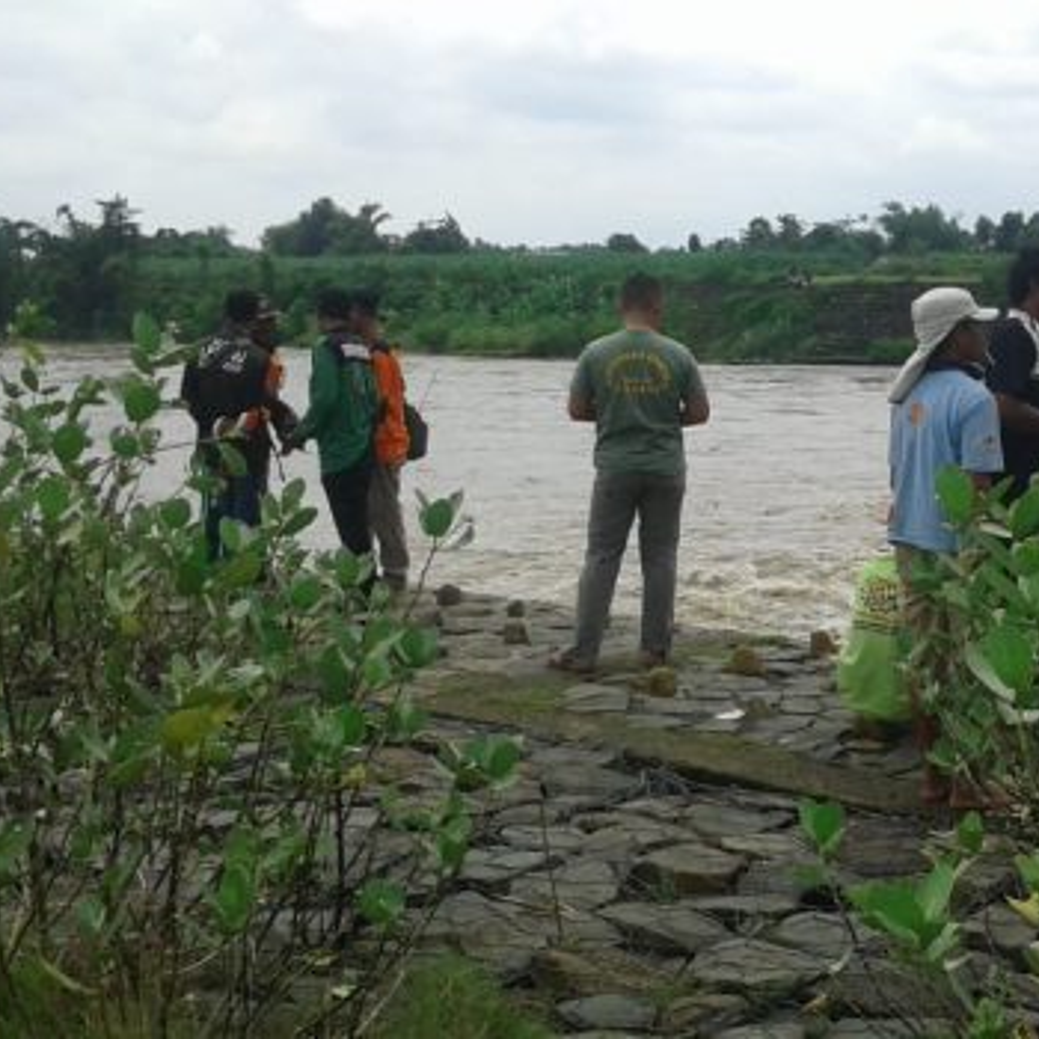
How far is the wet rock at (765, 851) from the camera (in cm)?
515.0
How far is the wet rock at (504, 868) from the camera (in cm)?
488.5
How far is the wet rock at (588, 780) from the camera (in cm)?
581.2
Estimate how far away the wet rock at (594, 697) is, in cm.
694.9
